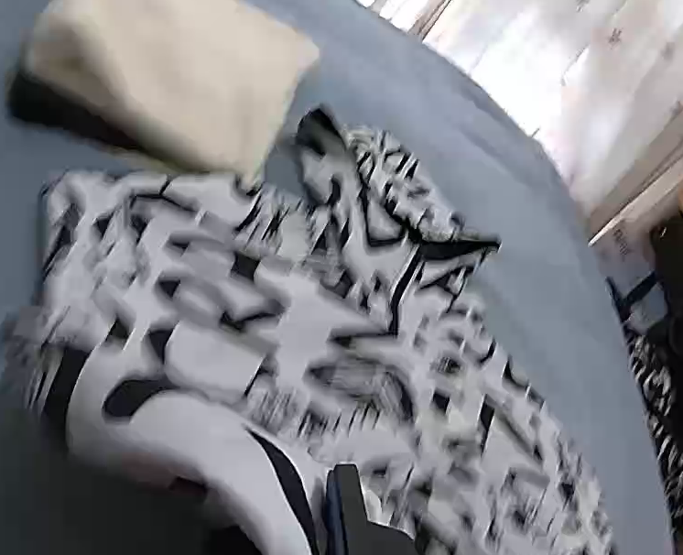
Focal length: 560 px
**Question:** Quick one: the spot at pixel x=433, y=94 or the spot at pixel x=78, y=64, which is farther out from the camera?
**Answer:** the spot at pixel x=433, y=94

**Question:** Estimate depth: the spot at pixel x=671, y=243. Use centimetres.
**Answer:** 139 centimetres

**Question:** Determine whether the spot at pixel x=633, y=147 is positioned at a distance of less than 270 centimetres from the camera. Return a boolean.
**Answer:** true

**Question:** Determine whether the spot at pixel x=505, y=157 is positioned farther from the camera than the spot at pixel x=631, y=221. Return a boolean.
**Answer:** false

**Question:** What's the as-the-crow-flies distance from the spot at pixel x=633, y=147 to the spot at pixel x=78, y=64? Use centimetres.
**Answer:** 151 centimetres

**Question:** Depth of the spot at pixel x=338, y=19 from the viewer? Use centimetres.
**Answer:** 112 centimetres

